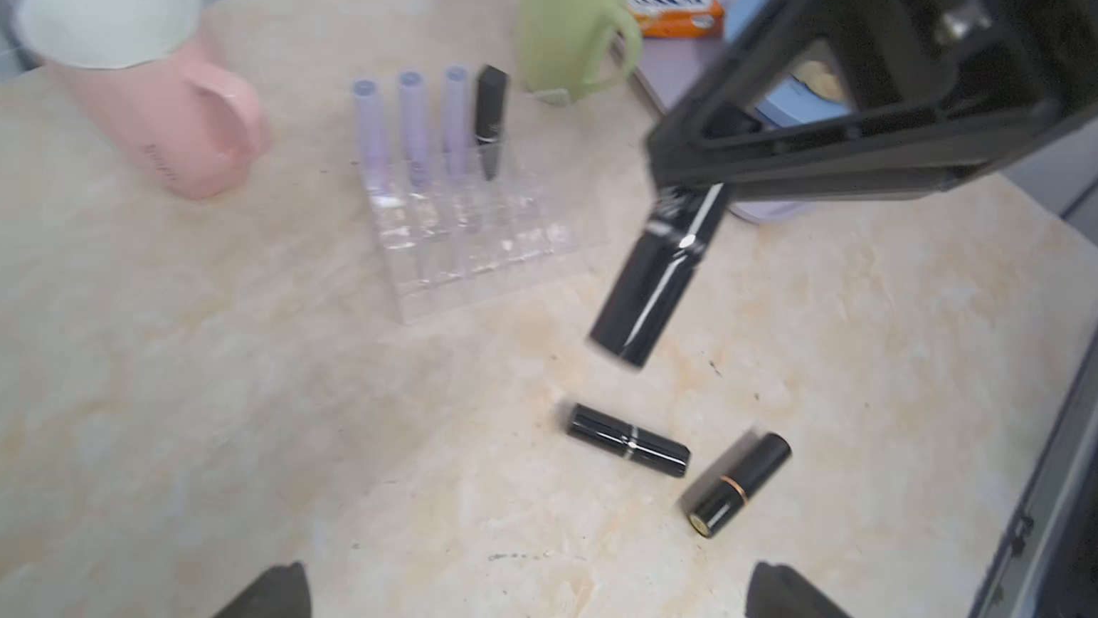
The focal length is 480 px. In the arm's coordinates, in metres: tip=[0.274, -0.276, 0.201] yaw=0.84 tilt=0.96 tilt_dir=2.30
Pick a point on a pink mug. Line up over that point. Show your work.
Pink mug: at (148, 77)
Where the gripper would land: (464, 577)
Gap right in the image ≈ -0.174 m
Gap up in the image ≈ 0.211 m
Image right, in the arm's axes = (cos(yaw), sin(yaw)) = (cos(0.84), sin(0.84)) = (0.667, 0.745)
Image up, in the arm's axes = (-sin(yaw), cos(yaw)) = (-0.745, 0.667)
Move = gap right × image right + gap up × image up = -0.174 × (0.667, 0.745) + 0.211 × (-0.745, 0.667) = (-0.273, 0.011) m
New position = tip + move = (0.274, -0.276) + (-0.273, 0.011) = (0.001, -0.265) m
Distance to move = √((-0.273)² + 0.011²) = 0.273 m
Lined up before moving (within 0.02 m)? 0.273 ≥ 0.02, so no
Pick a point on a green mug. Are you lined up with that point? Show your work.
Green mug: at (568, 13)
Where the gripper would land: (464, 577)
Gap right in the image ≈ 0.055 m
Gap up in the image ≈ 0.328 m
Image right, in the arm's axes = (cos(yaw), sin(yaw)) = (cos(0.84), sin(0.84)) = (0.667, 0.745)
Image up, in the arm's axes = (-sin(yaw), cos(yaw)) = (-0.745, 0.667)
Move = gap right × image right + gap up × image up = 0.055 × (0.667, 0.745) + 0.328 × (-0.745, 0.667) = (-0.208, 0.260) m
New position = tip + move = (0.274, -0.276) + (-0.208, 0.260) = (0.066, -0.016) m
Distance to move = √((-0.208)² + 0.260²) = 0.333 m
Lined up (within 0.02 m)? 0.333 ≥ 0.02, so no
